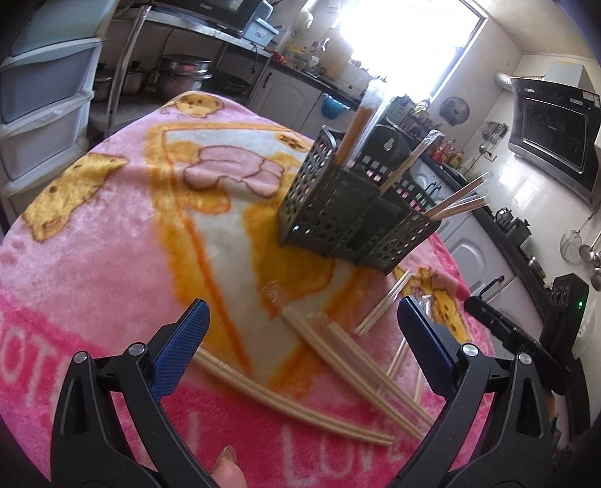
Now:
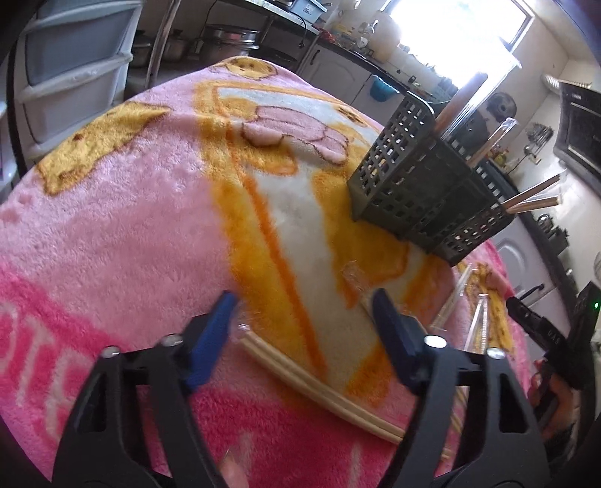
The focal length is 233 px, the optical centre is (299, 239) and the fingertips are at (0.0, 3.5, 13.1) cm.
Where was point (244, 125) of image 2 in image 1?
[185, 172]
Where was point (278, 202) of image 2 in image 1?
[212, 238]
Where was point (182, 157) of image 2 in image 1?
[137, 206]
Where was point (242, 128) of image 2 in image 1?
[183, 175]
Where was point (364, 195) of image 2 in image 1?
[287, 223]
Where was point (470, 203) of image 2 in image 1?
[388, 218]
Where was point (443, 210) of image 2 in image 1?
[362, 228]
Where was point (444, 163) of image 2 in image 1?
[352, 189]
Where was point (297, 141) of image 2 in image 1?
[230, 181]
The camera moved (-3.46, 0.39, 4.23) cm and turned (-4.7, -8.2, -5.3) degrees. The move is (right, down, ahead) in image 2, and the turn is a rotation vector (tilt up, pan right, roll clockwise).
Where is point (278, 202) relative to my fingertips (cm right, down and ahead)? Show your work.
In image 1: (212, 238)
Lens distortion: too large to triangulate
Estimated depth ≈ 17.5 cm
Right of the camera = (x − centre x) × depth / focal length = (278 − 299) × 17.5 / 233 = -1.6 cm
Down from the camera = (y − centre y) × depth / focal length = (202 − 239) × 17.5 / 233 = -2.8 cm
From the fingertips = (right, down, depth) − fingertips = (-1.6, -2.8, 17.5) − (0.0, 3.5, 13.1) = (-1.6, -6.3, 4.4) cm
If I closed now, would that point be between the fingertips? no
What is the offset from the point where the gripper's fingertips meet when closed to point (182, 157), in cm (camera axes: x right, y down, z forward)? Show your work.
In image 1: (137, 206)
Lens distortion: too large to triangulate
Estimated depth ≈ 15.8 cm
Right of the camera ≈ -9.2 cm
Down from the camera ≈ -6.5 cm
From the fingertips = (right, down, depth) − fingertips = (-9.2, -6.5, 15.8) − (0.0, 3.5, 13.1) = (-9.2, -10.0, 2.7) cm
If I closed now, would that point be between the fingertips? no
